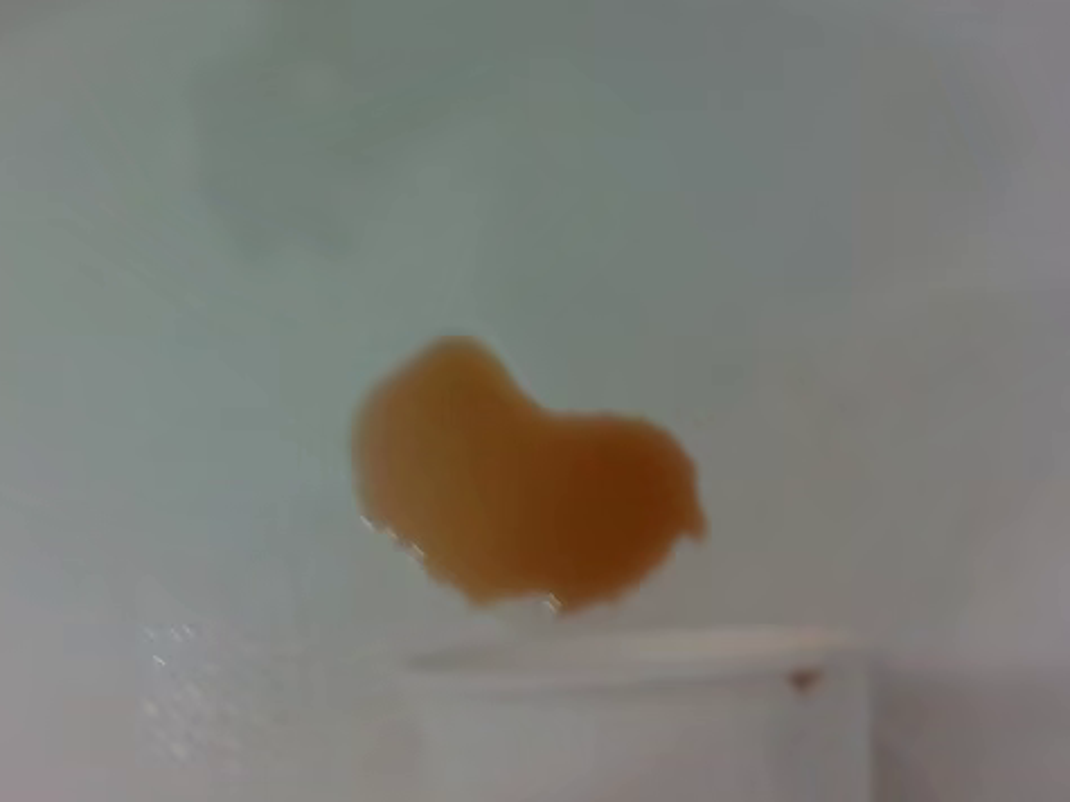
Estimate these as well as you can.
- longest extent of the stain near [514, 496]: 6 centimeters
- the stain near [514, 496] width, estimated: 4 centimeters
